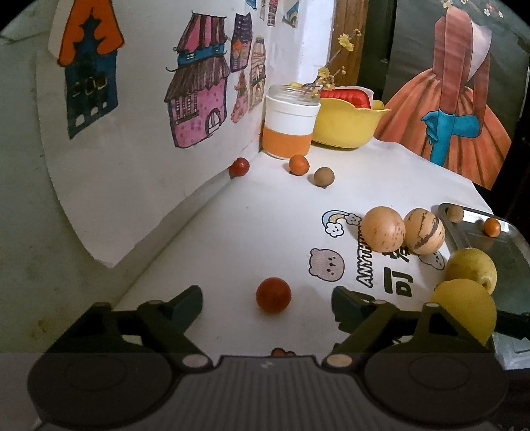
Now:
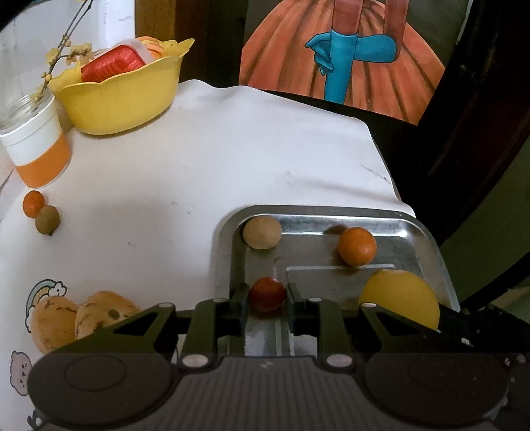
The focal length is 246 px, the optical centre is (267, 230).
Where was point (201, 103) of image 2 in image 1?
[376, 147]
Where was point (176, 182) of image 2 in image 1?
[398, 185]
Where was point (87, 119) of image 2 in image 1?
[328, 128]
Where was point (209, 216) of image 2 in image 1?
[425, 205]
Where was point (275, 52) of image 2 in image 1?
[400, 122]
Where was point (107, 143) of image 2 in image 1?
[331, 151]
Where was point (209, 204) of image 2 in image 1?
[421, 200]
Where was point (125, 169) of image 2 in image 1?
[360, 170]
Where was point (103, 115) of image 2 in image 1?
[341, 130]
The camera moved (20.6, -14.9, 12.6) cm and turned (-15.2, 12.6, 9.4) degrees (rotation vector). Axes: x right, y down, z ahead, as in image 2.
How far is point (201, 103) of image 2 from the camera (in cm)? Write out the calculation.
Match in image 1: (376, 147)
Lens distortion: too large to triangulate
Depth ≈ 34.3 cm
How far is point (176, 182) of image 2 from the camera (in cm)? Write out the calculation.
Match in image 1: (398, 185)
Lens distortion: too large to triangulate
Depth ≈ 23.6 cm
